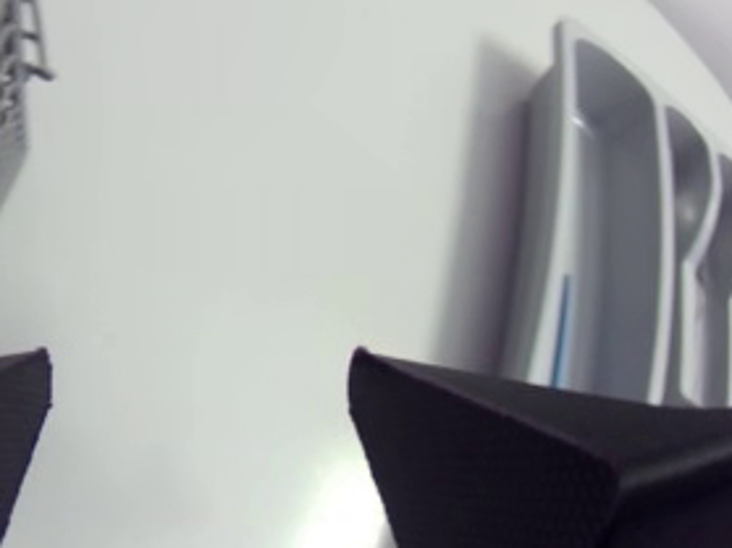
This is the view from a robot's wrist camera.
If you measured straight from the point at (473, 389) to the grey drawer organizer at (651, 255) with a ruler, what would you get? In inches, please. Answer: 11.0 inches
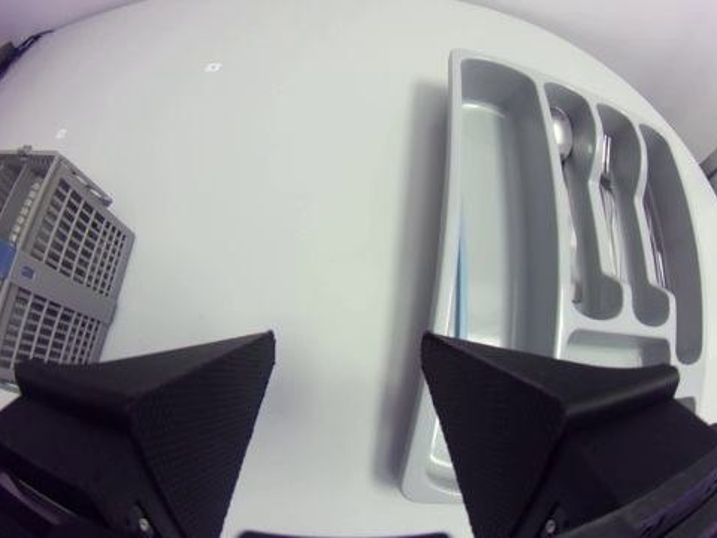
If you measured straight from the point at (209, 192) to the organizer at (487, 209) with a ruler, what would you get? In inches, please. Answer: 9.2 inches
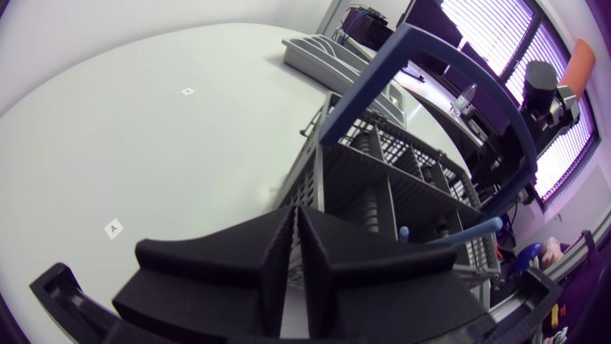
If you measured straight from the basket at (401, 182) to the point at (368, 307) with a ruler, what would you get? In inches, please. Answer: 7.1 inches
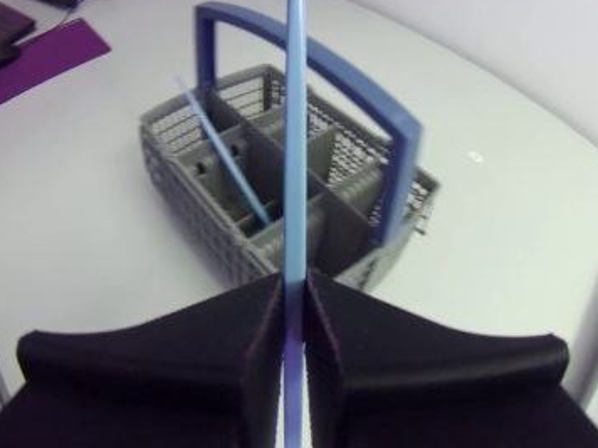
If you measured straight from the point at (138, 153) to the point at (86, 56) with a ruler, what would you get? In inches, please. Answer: 12.7 inches
